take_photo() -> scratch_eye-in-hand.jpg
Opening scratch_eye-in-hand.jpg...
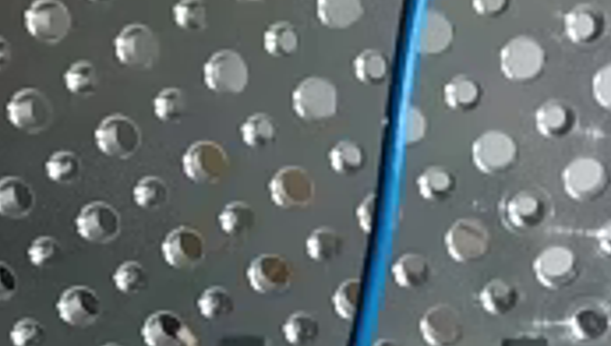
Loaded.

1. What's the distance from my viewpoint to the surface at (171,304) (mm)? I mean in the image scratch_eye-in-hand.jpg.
241 mm
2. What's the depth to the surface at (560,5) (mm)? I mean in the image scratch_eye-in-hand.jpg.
220 mm
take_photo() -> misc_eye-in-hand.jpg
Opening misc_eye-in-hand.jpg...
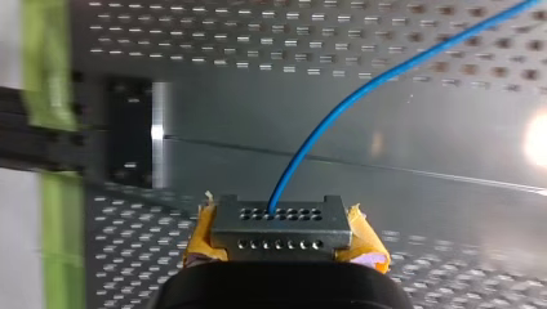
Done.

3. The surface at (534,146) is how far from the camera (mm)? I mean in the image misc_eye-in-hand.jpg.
279 mm
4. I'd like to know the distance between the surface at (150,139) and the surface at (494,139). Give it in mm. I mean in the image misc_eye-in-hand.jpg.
281 mm
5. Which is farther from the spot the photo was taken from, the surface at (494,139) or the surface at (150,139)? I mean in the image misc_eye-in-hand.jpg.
the surface at (150,139)
